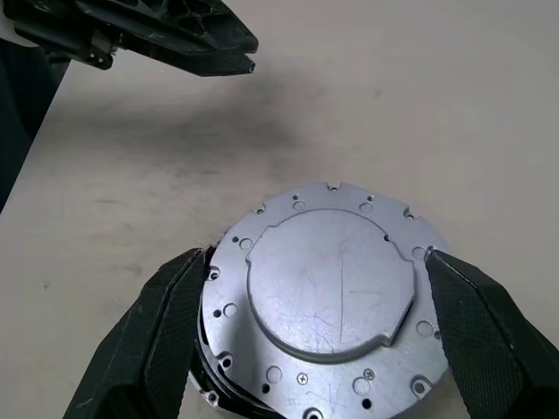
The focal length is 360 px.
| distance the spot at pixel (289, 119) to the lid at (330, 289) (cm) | 12.8 |
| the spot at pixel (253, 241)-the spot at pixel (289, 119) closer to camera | spot at pixel (253, 241) |
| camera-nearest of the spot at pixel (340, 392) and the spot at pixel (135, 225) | spot at pixel (340, 392) |
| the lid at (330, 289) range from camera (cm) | 10.8 |
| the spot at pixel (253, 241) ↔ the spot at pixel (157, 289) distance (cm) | 4.6 |
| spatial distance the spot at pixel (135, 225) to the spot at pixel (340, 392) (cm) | 11.8 |
